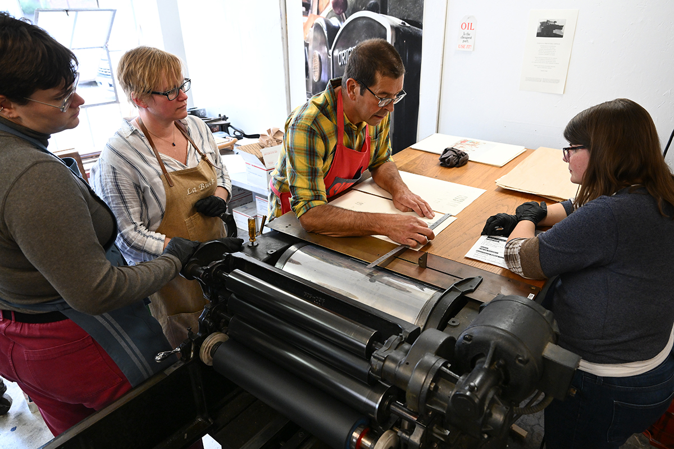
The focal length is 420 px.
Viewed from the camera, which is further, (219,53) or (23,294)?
(219,53)

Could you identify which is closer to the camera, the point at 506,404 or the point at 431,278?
the point at 506,404

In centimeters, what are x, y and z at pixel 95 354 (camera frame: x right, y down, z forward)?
(-72, 39, 127)

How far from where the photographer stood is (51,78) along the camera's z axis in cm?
102

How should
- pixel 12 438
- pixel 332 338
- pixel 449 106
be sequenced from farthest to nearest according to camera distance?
pixel 449 106, pixel 12 438, pixel 332 338

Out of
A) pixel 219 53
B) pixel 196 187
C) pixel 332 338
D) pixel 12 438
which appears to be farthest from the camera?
pixel 219 53

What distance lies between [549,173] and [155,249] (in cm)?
181

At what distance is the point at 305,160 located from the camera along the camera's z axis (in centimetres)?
162

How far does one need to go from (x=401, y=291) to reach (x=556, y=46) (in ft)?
6.60

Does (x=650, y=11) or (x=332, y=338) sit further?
(x=650, y=11)

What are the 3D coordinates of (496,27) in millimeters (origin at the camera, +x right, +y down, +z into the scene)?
(965, -1192, 2553)

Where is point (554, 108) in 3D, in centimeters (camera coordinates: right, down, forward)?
(129, -69, 251)

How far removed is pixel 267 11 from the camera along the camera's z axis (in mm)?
3596

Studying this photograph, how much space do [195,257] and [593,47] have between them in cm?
235

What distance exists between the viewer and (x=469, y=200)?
1.83 m

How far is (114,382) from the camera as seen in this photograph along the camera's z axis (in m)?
1.30

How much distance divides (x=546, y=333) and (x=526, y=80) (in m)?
2.15

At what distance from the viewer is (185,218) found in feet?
5.87

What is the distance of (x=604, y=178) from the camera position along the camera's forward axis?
1.18 m

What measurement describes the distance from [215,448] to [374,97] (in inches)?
73.6

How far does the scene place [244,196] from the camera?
3982mm

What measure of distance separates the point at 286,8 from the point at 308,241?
2.74 metres

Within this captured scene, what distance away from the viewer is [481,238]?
153 cm
